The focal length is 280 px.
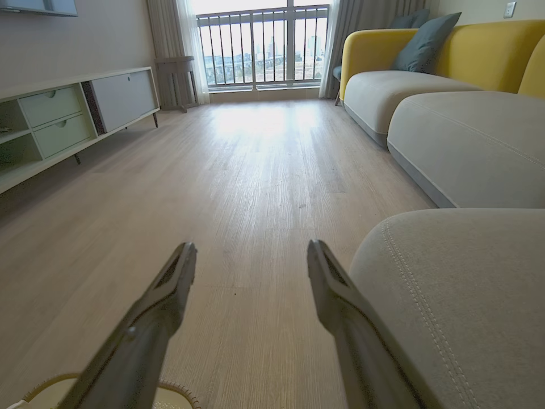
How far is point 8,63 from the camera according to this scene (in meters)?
1.404

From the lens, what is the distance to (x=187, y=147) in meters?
2.004

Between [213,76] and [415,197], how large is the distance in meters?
3.252

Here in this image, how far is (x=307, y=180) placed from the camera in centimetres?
143.0

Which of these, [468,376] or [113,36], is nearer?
[468,376]

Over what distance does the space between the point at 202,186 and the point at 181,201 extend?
0.539 feet

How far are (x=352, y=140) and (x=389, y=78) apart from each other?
48.1 cm

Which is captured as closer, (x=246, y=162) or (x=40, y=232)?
(x=40, y=232)

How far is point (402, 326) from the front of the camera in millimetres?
324

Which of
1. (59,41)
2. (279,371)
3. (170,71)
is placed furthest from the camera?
(170,71)

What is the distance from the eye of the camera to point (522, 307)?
28.1 cm

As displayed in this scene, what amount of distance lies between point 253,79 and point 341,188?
2.869 meters

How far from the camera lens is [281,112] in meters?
2.862

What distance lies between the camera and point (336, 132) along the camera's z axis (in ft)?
7.080

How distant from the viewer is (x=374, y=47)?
2.479 metres

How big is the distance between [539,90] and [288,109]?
2.047 m

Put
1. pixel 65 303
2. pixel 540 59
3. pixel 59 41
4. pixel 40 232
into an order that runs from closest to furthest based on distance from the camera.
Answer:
pixel 65 303, pixel 40 232, pixel 540 59, pixel 59 41

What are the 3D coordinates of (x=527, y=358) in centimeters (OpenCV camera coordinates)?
(20.8, 12.5, 23.8)

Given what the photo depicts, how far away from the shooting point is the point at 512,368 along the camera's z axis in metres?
0.235

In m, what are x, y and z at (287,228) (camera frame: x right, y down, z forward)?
(0.056, 0.090, 1.076)

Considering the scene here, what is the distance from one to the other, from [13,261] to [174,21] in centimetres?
303.0

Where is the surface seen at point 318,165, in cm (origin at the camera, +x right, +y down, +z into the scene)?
(25.9, -22.3, 161.7)

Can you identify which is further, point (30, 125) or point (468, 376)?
point (30, 125)
